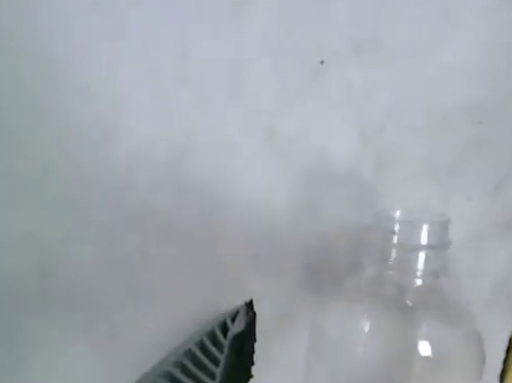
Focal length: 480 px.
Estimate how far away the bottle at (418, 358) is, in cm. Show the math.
True size ≈ 5.0 cm
Edges: (308, 352), (483, 363)
Size in pixels = √((483 − 308)² + (363 − 352)²) = 175 px
Distance from the camera = focal length × true size ÷ size in pixels = 480 × 5.0 ÷ 175 = 13.7 cm
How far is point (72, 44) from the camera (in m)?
0.13
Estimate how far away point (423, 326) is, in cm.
13.7
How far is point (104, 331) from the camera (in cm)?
14.2
